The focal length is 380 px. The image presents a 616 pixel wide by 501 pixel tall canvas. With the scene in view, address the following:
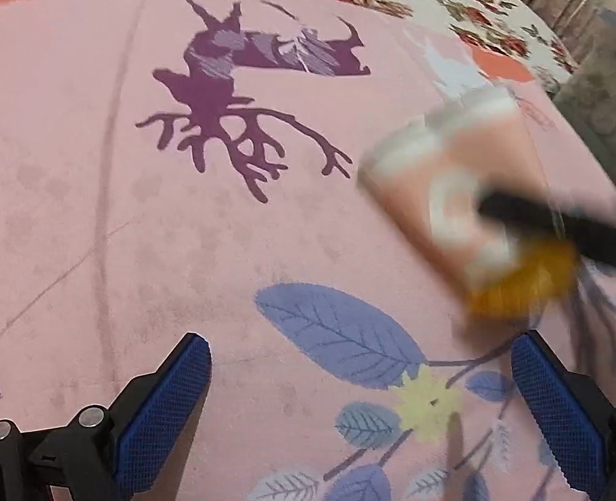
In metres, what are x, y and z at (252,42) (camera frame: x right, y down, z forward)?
(-0.045, -0.148, 0.242)

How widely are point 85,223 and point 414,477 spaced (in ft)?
0.530

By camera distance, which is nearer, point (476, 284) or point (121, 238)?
point (121, 238)

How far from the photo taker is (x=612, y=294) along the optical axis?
0.767 ft

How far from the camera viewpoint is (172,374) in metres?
0.095

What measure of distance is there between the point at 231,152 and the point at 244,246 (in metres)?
0.053

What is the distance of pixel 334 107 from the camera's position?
0.227 meters

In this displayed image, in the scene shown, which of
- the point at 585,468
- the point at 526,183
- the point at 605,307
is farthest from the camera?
the point at 605,307

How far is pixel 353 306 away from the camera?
15.5 centimetres

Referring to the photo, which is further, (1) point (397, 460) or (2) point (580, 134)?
(2) point (580, 134)

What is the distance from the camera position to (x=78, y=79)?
0.557ft

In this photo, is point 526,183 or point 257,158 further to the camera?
point 257,158

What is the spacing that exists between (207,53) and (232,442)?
221mm

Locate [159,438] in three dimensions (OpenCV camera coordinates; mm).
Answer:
(-39, 47, 82)

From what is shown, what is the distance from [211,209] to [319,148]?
74 millimetres

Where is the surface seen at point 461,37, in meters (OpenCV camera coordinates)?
(0.287, -0.417, 0.605)

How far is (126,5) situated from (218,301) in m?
0.253

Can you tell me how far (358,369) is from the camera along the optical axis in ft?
0.462

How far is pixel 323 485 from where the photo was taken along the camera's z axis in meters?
0.113

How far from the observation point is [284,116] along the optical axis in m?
0.205

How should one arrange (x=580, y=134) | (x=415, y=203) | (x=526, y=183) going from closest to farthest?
1. (x=526, y=183)
2. (x=415, y=203)
3. (x=580, y=134)

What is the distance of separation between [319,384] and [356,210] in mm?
88

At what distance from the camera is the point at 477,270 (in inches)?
6.51
